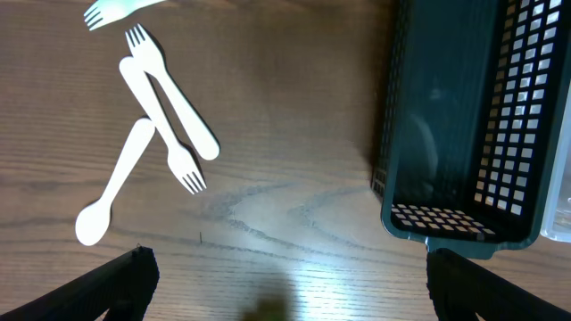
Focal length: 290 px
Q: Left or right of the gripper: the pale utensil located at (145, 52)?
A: left
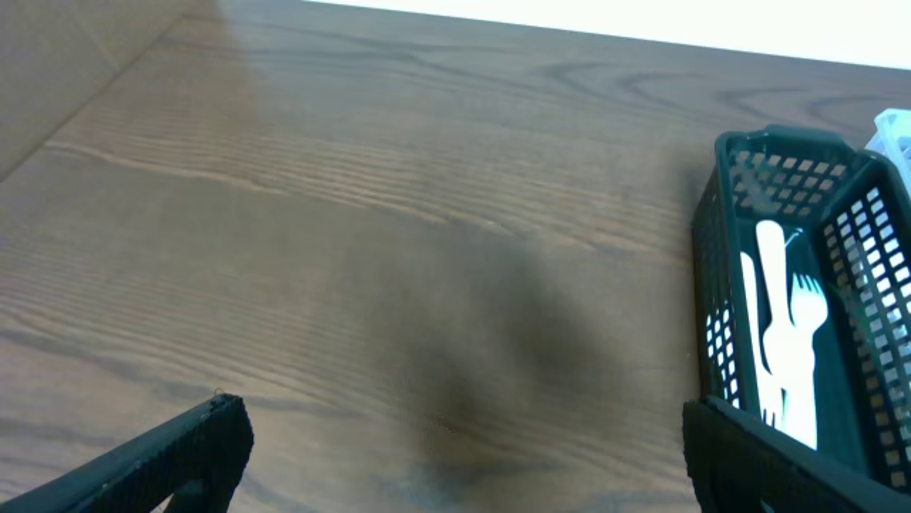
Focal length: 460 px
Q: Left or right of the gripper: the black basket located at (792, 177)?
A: right
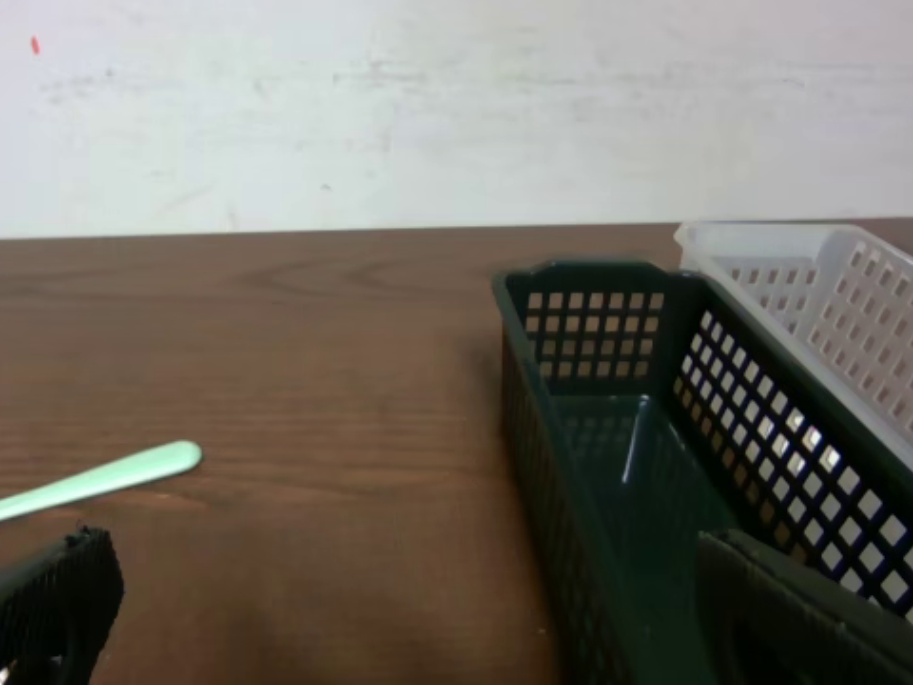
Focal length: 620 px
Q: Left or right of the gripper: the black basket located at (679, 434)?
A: right
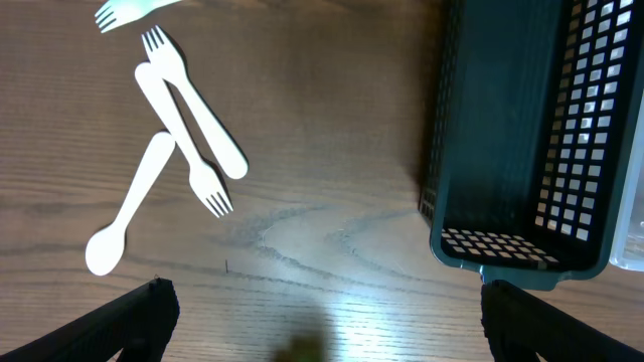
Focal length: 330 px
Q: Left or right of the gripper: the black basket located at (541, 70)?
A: right
